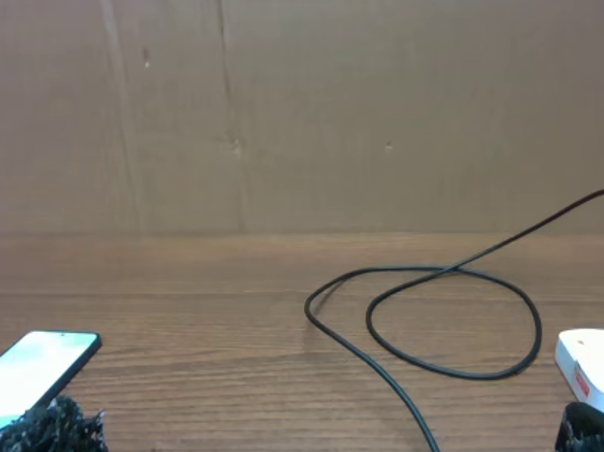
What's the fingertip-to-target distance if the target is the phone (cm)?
About 38.4 centimetres.
